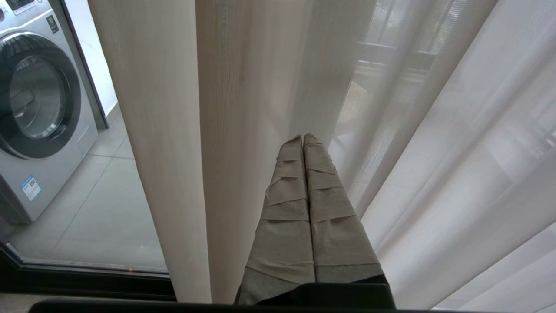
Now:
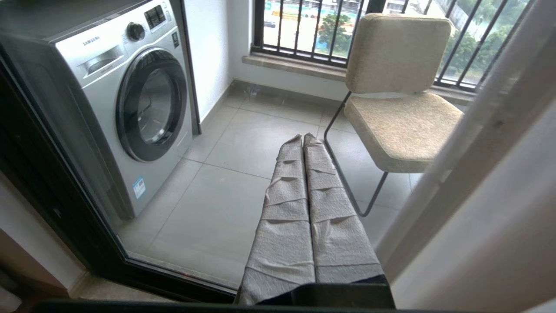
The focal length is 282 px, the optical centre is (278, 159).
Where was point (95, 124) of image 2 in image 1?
out of view
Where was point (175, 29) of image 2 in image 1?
[50, 13]
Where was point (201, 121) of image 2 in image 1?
[107, 114]
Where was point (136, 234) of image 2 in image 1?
[35, 239]
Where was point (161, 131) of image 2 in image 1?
[52, 126]
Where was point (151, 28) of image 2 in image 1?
[14, 9]
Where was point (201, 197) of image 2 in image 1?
[112, 191]
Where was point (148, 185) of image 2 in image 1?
[44, 185]
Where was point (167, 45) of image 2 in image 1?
[42, 30]
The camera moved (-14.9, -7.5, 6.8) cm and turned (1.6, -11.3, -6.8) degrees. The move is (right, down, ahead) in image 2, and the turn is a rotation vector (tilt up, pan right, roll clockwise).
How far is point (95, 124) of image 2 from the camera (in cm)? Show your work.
Match in image 1: out of view, so can't triangulate
Estimated depth ~ 89.7 cm
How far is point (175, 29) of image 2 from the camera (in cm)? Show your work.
Match in image 1: (50, 13)
Lens distortion: small
With the camera's turn undone = (50, 13) rotated by (-1.6, 11.3, 6.8) degrees = (148, 20)
Parallax in x = 148 - 175 = -27 px
Pixels from centre = 148 - 278 = -130 px
Depth = (focal length * move right - pixels from centre * move ahead) / parallax = (282 * (-14.9) - (-130) * 6.8) / (-27) = (-4201.8 - (-884)) / (-27) = -3317.8 / (-27) = 122.9 cm
